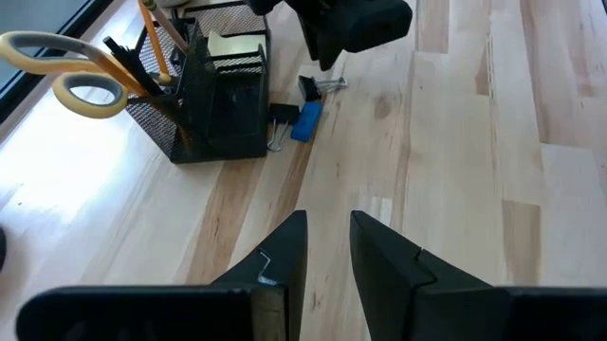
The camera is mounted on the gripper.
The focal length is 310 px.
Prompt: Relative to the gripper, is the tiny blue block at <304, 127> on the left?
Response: yes

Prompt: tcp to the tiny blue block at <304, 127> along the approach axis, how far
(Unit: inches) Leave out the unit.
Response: 9.2

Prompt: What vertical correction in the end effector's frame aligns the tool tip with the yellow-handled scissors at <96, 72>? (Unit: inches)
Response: up by 1.9

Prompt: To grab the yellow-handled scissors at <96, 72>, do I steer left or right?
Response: left

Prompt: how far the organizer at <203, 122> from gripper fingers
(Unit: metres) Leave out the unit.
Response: 0.234

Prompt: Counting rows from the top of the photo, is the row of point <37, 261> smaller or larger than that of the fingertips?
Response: larger

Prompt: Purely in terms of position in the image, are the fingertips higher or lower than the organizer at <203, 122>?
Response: lower

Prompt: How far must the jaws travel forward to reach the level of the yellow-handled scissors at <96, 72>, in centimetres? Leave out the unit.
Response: 13.0

